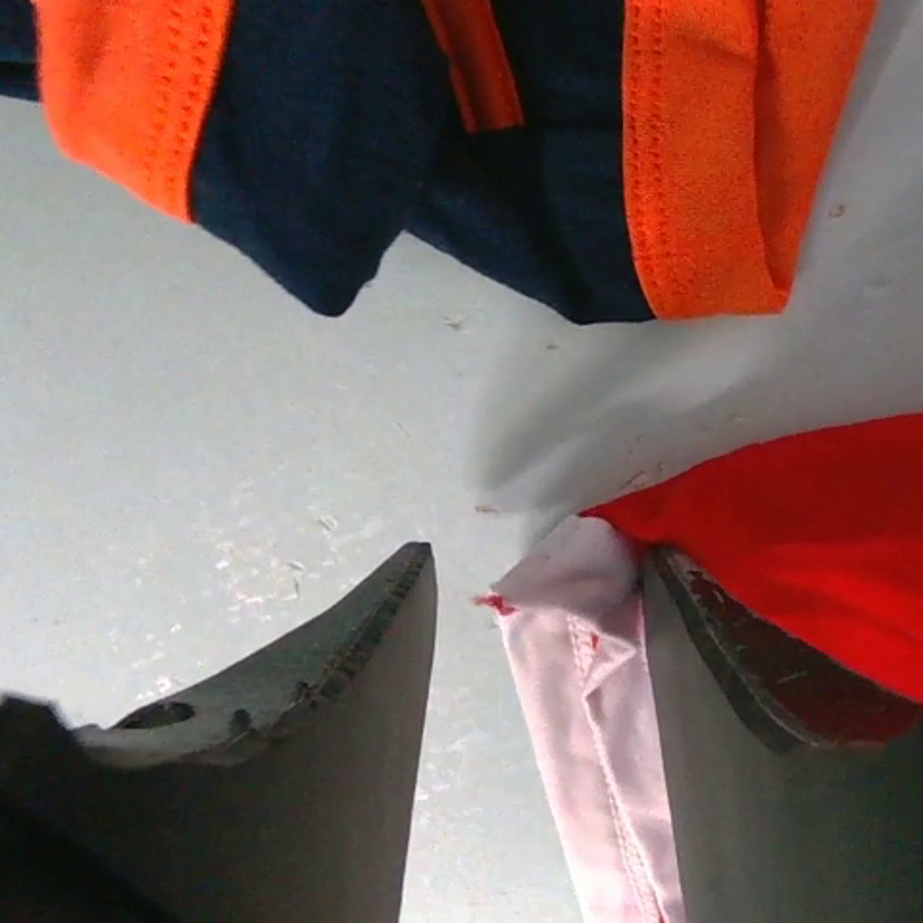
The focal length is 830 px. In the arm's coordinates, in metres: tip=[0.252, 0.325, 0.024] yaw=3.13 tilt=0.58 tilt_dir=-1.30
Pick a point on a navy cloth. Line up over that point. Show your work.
Navy cloth: pixel (339, 162)
Spot straight below the gripper: (540, 556)
Gap right in the picture: about -0.021 m
Gap up in the picture: about 0.068 m
Picture right, in the arm's axes = (cos(yaw), sin(yaw)) = (cos(3.13), sin(3.13)) = (-1.000, 0.012)
Picture up, in the arm's axes = (-sin(yaw), cos(yaw)) = (-0.012, -1.000)
Move = gap right * picture right + gap up * picture up = -0.021 * (-1.000, 0.012) + 0.068 * (-0.012, -1.000) = (0.020, -0.068) m
New position = tip + move = (0.252, 0.325) + (0.020, -0.068) = (0.272, 0.257) m
Length of the move = sqrt(0.020^2 + (-0.068)^2) = 0.071 m
Lined up before moving (within 0.02 m)? 0.071 >= 0.02, so no
